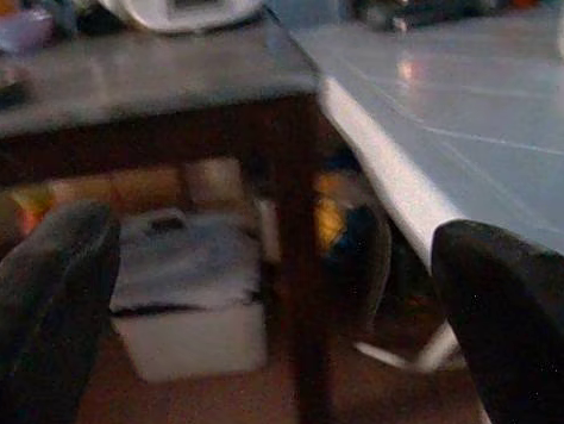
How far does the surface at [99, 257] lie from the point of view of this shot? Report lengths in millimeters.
About 84 millimeters
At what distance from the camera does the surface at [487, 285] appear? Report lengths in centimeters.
About 8.6 centimeters
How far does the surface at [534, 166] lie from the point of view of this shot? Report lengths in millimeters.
About 278 millimeters
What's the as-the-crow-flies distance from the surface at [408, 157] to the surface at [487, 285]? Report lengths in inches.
About 9.1 inches
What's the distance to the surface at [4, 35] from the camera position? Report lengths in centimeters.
About 88.9 centimeters
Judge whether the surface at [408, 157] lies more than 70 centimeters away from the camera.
No
